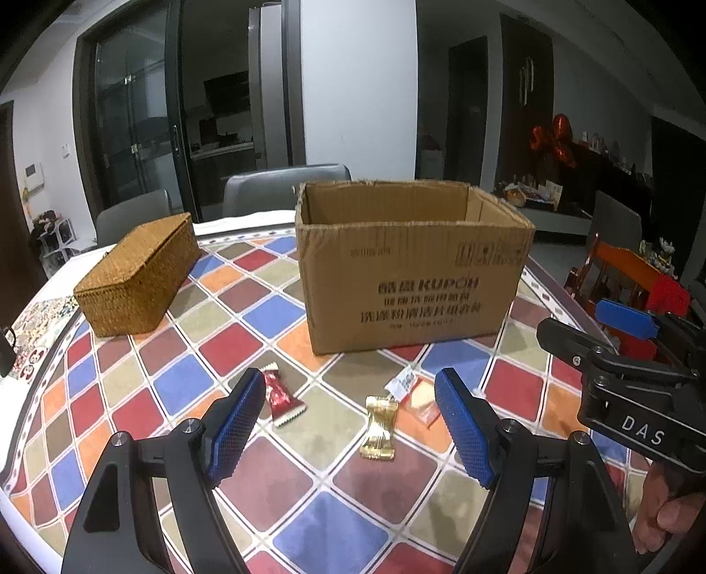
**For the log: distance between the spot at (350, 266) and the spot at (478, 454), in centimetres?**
Approximately 17.6 centimeters

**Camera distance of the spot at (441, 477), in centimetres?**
Approximately 18.0 centimeters

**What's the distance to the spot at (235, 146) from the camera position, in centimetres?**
Approximately 268.5 centimeters

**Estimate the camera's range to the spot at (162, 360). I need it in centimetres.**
Approximately 28.1 centimeters

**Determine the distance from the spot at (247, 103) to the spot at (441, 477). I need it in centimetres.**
Approximately 381.8 centimeters

